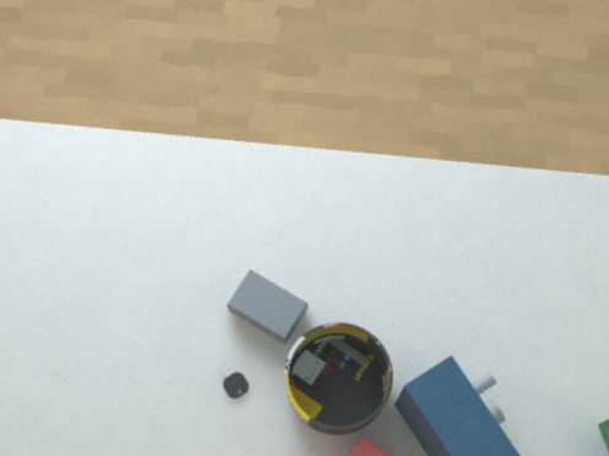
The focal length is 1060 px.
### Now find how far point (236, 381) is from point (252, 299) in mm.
84 mm

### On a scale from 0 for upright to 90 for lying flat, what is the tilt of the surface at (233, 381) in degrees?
89 deg

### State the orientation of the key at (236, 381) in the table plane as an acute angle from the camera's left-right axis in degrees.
58 deg

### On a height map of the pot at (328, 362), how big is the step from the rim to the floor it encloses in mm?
49 mm

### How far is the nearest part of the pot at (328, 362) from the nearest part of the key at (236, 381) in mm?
38 mm

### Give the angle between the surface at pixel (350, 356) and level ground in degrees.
0 deg

